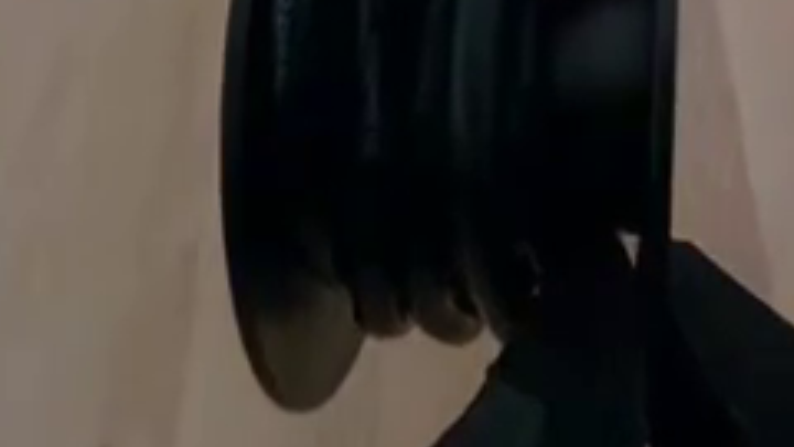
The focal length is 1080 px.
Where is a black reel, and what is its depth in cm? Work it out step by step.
Position in the image: (435, 124)
Edges: (227, 79), (650, 88)
Span in the image = sqrt((650 - 227)**2 + (88 - 79)**2) = 423 px
Actual span ~ 4.3 cm
Distance from the camera = focal length * actual span / span in the image = 1080 * 4.3 / 423 = 11.0 cm
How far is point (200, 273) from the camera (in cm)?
24.7
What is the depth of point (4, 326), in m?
0.243
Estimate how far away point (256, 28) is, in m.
0.106
